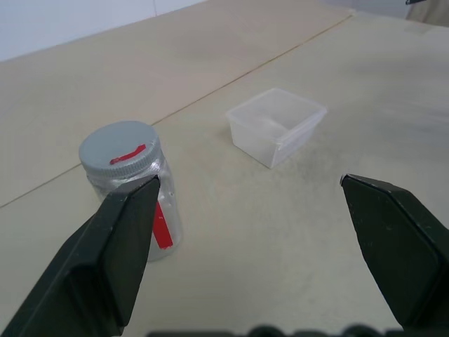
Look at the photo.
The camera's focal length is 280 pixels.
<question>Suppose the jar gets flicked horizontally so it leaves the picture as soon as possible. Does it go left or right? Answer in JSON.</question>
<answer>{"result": "left"}</answer>
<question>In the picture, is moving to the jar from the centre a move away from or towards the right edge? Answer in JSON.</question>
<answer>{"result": "away from"}</answer>
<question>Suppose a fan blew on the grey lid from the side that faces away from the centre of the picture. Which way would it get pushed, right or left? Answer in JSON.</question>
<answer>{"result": "right"}</answer>
